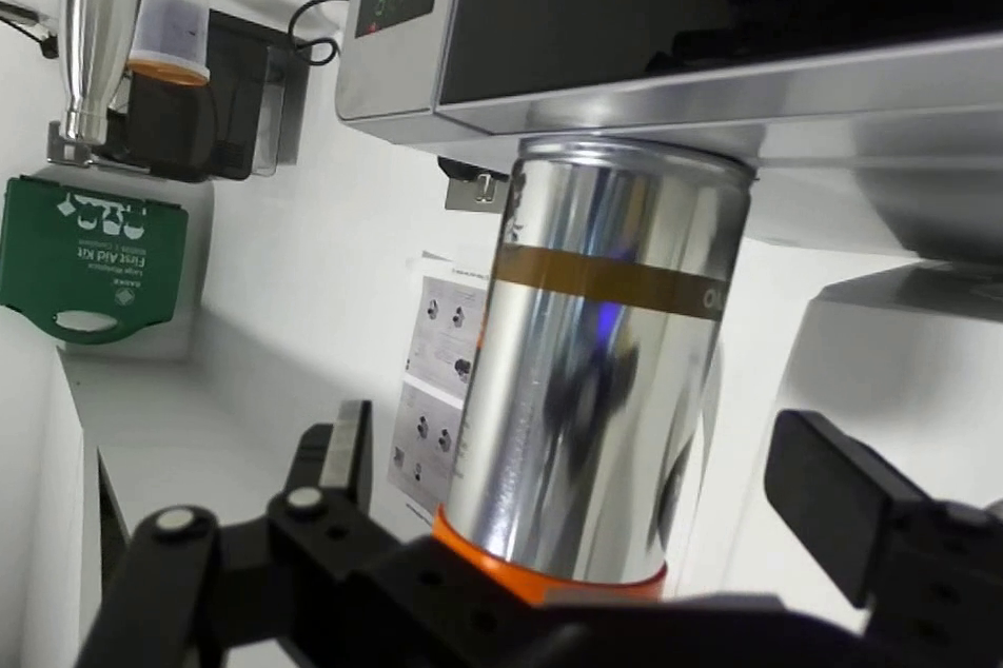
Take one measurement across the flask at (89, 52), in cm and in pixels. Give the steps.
True size ≈ 6.3 cm
Edges: (59, 51), (127, 54)
Size in the image = sqrt((127 - 59)^2 + (54 - 51)^2) = 68 px
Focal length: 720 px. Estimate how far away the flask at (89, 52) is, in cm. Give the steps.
Distance from the camera = focal length * true size / size in the image = 720 * 6.3 / 68 = 66.7 cm
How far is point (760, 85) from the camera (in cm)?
13.6
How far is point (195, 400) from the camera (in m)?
1.423
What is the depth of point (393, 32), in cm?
24.8
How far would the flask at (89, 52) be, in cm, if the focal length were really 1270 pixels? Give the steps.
Distance from the camera = focal length * true size / size in the image = 1270 * 6.3 / 68 = 117.7 cm
